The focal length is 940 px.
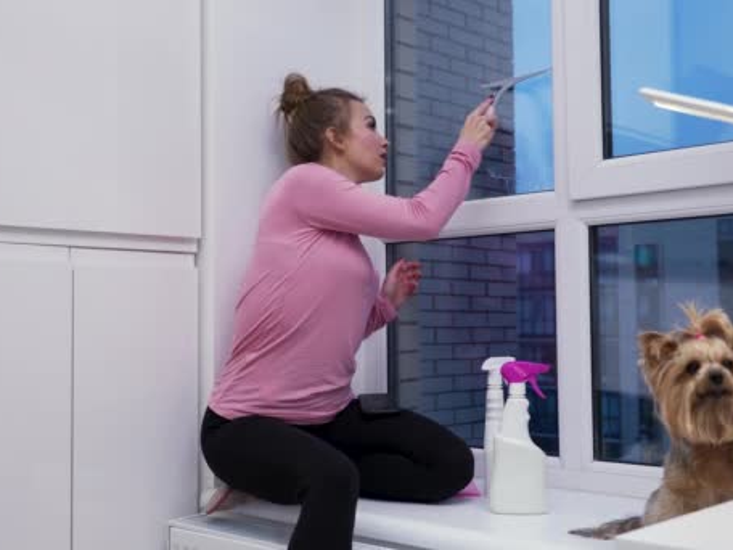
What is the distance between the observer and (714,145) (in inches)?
64.9

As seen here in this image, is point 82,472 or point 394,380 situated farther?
point 394,380

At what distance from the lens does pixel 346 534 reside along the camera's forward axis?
5.04 feet

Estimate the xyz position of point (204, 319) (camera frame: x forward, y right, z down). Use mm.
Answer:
(1949, -331, 91)

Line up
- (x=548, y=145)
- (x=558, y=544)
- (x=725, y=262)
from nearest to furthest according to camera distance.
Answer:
1. (x=558, y=544)
2. (x=725, y=262)
3. (x=548, y=145)

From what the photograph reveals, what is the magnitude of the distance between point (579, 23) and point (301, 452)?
3.27 feet

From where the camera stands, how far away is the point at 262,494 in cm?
170

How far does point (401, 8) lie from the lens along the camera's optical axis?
7.38 ft

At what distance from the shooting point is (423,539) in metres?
1.55

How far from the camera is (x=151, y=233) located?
186 centimetres

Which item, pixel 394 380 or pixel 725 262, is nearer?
pixel 725 262

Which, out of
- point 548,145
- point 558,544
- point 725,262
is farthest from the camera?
point 548,145

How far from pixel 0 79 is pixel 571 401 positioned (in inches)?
47.7

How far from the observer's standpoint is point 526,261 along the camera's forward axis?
6.54 ft

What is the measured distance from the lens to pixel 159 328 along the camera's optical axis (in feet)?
6.14

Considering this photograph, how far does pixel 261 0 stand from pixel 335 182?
0.50 meters

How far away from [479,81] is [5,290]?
3.53 feet

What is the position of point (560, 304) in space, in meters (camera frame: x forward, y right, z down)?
(1.88, 0.39, 0.06)

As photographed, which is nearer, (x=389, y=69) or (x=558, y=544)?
(x=558, y=544)

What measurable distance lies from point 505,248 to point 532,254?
0.08 metres

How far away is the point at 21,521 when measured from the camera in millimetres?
1666

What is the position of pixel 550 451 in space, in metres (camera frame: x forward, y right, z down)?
(1.93, 0.38, 0.37)

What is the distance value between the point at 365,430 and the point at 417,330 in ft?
1.28
